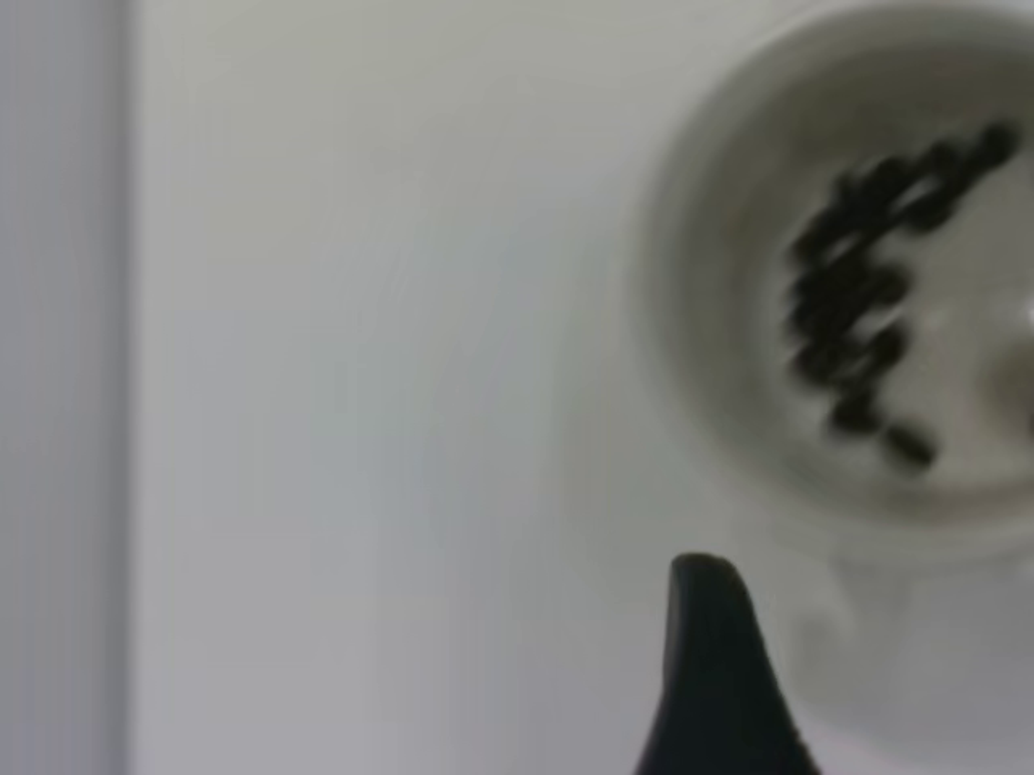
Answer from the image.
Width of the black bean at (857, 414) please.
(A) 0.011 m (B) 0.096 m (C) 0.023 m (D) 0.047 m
A
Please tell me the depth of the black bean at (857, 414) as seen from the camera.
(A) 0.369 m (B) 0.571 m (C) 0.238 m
C
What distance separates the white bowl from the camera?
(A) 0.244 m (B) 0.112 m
A
